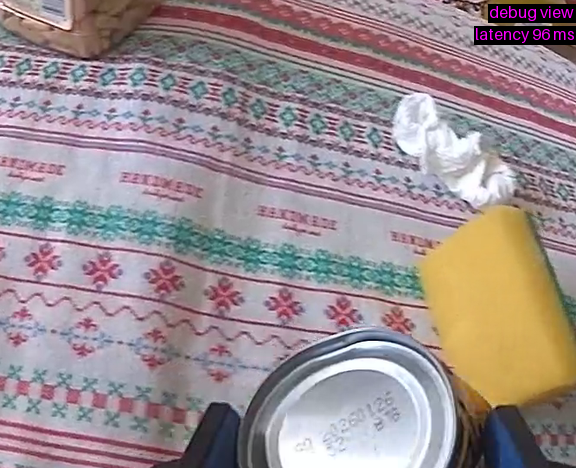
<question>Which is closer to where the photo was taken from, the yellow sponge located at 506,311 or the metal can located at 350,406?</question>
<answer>The nearer to the camera, of the yellow sponge located at 506,311 and the metal can located at 350,406, is the metal can.</answer>
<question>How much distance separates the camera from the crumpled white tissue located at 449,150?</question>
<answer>The camera sees the crumpled white tissue located at 449,150 at a depth of 27.7cm.</answer>
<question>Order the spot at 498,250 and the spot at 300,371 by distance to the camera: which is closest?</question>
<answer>Of the spot at 498,250 and the spot at 300,371, nearest the camera position is the spot at 300,371.</answer>
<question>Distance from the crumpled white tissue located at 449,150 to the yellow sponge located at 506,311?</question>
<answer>The vector from the yellow sponge located at 506,311 to the crumpled white tissue located at 449,150 has a length of 10.6cm.</answer>
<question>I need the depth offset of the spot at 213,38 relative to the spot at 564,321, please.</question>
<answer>Along the optical axis, the spot at 213,38 lies beyond the spot at 564,321 by 11.1cm.</answer>
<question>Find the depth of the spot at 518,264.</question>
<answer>The spot at 518,264 has a depth from the camera of 20.6cm.</answer>
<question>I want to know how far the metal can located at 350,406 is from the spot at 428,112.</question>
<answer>Measured in 3D, the distance from the metal can located at 350,406 to the spot at 428,112 is 20.8cm.</answer>
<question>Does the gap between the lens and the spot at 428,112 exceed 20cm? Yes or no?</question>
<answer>yes</answer>
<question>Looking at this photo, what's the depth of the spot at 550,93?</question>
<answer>Seen from the camera, the spot at 550,93 lies at a depth of 38.4cm.</answer>
